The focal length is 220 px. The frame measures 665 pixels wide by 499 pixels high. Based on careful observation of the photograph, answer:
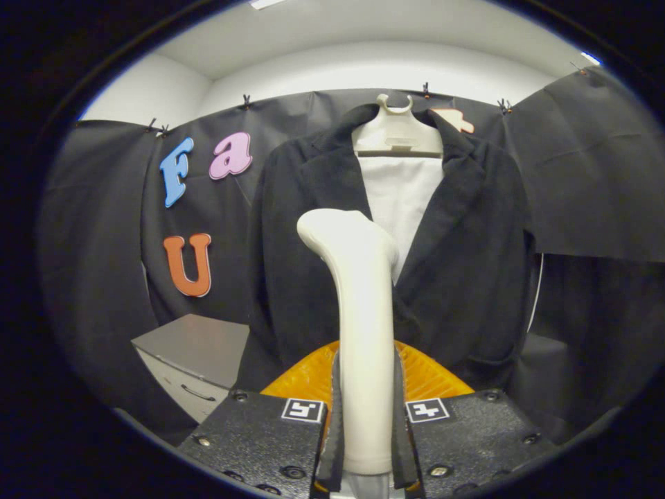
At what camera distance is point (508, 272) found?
22.4cm

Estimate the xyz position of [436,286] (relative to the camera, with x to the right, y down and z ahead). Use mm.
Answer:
(117, 49, 233)

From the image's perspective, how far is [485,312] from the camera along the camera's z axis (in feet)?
0.74

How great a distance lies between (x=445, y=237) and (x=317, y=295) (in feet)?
0.54

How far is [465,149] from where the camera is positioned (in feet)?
0.74

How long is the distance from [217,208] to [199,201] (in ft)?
0.36

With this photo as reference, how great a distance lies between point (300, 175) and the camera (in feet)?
0.87

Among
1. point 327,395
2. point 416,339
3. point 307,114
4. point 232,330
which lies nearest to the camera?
point 327,395

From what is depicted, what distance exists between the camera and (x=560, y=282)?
0.46 metres

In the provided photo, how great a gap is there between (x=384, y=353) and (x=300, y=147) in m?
0.30

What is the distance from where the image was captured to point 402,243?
0.789 ft

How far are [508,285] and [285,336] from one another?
30.5 centimetres

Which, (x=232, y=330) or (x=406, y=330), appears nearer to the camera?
(x=406, y=330)

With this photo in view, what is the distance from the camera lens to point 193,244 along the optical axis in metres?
0.79

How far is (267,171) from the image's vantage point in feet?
0.99

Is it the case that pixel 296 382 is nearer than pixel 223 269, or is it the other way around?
pixel 296 382

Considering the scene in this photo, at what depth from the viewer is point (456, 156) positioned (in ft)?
0.75

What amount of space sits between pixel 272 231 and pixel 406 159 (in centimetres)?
19.9

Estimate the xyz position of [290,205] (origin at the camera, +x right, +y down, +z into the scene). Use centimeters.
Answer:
(-5.4, -6.2, 27.2)

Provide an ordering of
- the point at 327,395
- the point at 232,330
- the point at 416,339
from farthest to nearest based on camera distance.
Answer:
the point at 232,330, the point at 416,339, the point at 327,395

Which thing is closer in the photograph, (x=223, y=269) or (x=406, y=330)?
(x=406, y=330)

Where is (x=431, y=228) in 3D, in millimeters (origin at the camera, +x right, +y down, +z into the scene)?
(107, -27, 225)

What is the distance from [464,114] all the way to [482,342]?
36.62 inches
